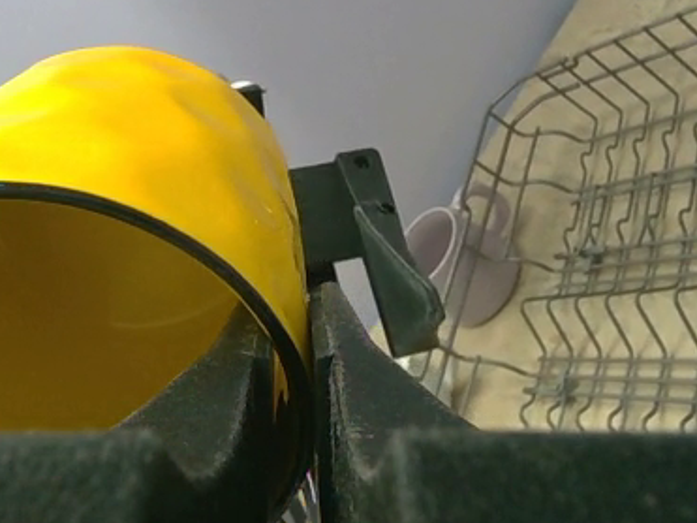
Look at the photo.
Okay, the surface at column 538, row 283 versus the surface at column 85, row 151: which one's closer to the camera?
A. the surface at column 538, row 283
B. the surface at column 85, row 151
B. the surface at column 85, row 151

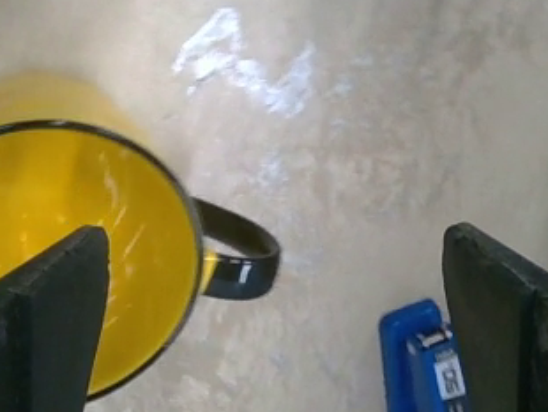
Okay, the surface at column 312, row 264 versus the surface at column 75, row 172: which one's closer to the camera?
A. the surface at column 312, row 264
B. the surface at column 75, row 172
B. the surface at column 75, row 172

